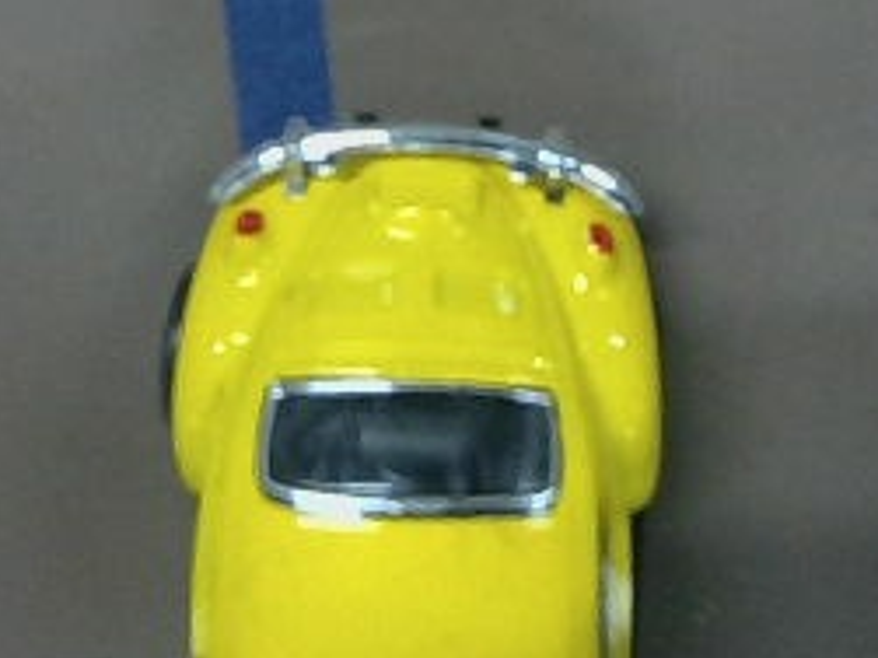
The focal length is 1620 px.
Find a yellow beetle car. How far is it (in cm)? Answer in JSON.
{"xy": [411, 334], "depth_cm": 14.4}
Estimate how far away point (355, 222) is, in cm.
14.9
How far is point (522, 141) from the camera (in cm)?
15.9
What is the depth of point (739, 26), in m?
0.164
